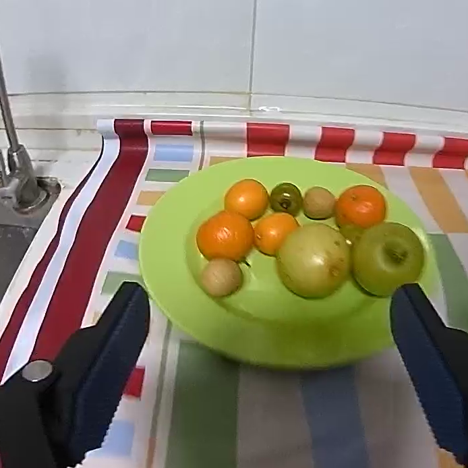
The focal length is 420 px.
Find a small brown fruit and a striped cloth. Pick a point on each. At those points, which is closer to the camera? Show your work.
Small brown fruit: at (221, 277), depth: about 26.3 cm
Striped cloth: at (342, 431), depth: about 19.9 cm
Comparison: 19.9 < 26.3
Closer to the camera: striped cloth
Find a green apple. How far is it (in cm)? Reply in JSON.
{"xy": [387, 257], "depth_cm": 25.2}
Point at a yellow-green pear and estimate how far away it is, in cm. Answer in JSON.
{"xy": [314, 261], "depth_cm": 25.6}
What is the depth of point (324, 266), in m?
0.255
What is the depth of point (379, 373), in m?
0.232
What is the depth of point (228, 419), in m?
0.200
